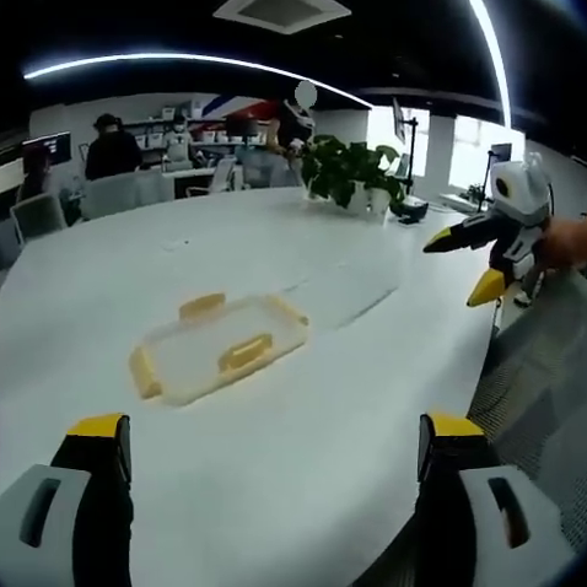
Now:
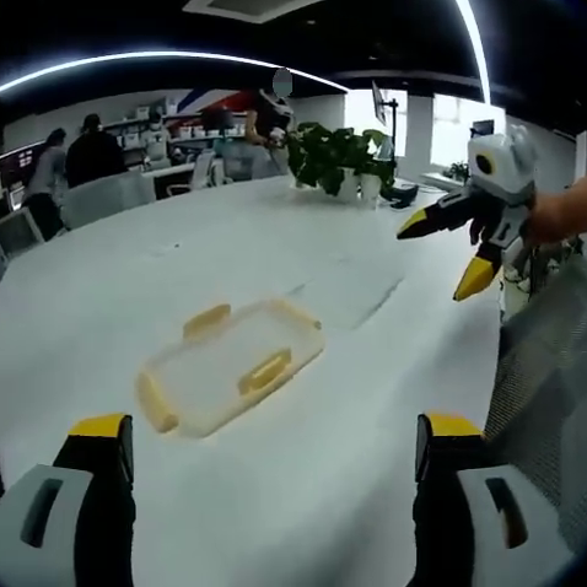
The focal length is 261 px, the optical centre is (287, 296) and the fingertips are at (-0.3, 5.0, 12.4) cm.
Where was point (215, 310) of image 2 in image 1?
[211, 297]
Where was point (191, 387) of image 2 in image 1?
[179, 363]
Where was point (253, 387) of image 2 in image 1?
[231, 365]
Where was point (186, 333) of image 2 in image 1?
[181, 315]
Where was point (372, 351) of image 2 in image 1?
[355, 348]
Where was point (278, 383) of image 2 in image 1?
[258, 366]
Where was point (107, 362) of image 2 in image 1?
[107, 337]
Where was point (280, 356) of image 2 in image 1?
[261, 339]
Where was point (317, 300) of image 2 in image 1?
[309, 299]
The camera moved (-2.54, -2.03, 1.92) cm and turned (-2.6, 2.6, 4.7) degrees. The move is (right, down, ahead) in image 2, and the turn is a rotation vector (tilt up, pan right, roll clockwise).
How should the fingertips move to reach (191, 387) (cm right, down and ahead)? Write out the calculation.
In image 1: (179, 363)
Lens distortion: too large to triangulate
Estimated depth ≈ 22.7 cm
Right of the camera ≈ -9.2 cm
Down from the camera ≈ 8.7 cm
From the fingertips = (right, down, depth) - fingertips = (-9.2, 8.7, 22.7) - (-0.3, 5.0, 12.4) = (-8.9, 3.7, 10.3) cm
Between the fingers? no
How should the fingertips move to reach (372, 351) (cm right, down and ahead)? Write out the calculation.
In image 1: (355, 348)
Lens distortion: too large to triangulate
Estimated depth ≈ 27.2 cm
Right of the camera ≈ 9.4 cm
Down from the camera ≈ 6.0 cm
From the fingertips = (right, down, depth) - fingertips = (9.4, 6.0, 27.2) - (-0.3, 5.0, 12.4) = (9.7, 1.0, 14.8) cm
Between the fingers? no
